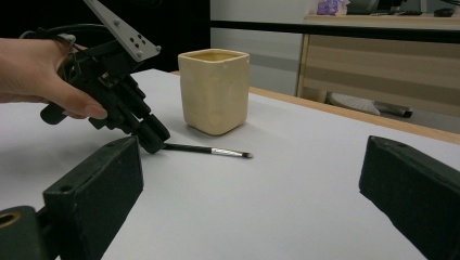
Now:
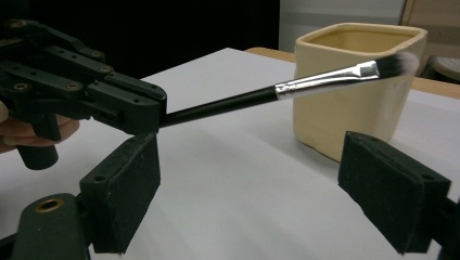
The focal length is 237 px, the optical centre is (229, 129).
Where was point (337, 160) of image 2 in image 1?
[209, 133]
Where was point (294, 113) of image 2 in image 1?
[182, 104]
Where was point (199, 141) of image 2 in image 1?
hidden
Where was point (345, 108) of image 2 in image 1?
[205, 95]
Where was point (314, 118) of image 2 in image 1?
[192, 105]
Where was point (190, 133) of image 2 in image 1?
hidden
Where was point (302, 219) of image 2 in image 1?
[176, 162]
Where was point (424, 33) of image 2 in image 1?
[247, 55]
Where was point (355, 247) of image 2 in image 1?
[203, 171]
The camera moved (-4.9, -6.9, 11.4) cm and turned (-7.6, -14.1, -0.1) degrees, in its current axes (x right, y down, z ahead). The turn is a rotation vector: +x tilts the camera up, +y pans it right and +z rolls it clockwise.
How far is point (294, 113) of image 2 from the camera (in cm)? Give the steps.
In image 1: (182, 104)
Lens distortion: small
With the camera's turn undone = (182, 104) rotated by (7.6, 14.1, 0.1) degrees = (241, 72)
Parallax in x = 241 - 294 = -53 px
Pixels from centre = 241 - 229 = 12 px
Depth = (focal length * move right - pixels from centre * move ahead) / parallax = (237 * (-4.9) - 12 * 11.4) / (-53) = (-1161.3 - 136.8) / (-53) = -1298.1 / (-53) = 24.5 cm
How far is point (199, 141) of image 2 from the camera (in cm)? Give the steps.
In image 1: hidden, so can't triangulate
Depth ≈ 28.7 cm
